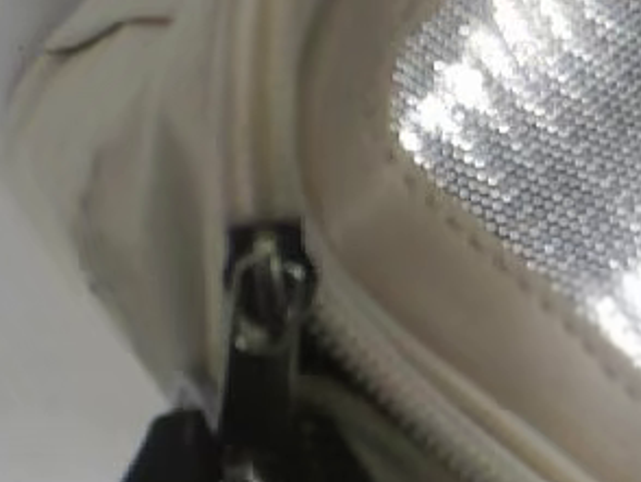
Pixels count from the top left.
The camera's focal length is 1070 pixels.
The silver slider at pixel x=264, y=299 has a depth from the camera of 9.3 cm.
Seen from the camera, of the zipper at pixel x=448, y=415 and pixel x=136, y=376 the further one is pixel x=136, y=376.
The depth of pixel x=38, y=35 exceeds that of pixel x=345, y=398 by 12.6 cm.
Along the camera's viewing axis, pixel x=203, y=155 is 9.8 cm out.
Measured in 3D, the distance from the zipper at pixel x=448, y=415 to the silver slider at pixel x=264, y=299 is 2.3 cm.
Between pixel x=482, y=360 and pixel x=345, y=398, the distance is 1.4 cm.
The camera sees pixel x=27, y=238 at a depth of 22.7 cm.
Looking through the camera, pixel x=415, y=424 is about 10.4 cm away.
